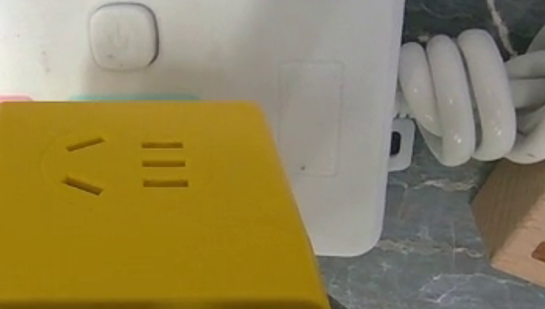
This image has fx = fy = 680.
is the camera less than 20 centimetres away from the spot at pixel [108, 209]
Yes
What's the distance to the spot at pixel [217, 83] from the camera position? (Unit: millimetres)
160 millimetres
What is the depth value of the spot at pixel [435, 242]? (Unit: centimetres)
21 centimetres
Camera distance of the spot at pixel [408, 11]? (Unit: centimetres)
18 centimetres
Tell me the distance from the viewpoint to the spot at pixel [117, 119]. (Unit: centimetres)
13 centimetres
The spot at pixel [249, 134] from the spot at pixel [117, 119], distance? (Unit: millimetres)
26 millimetres
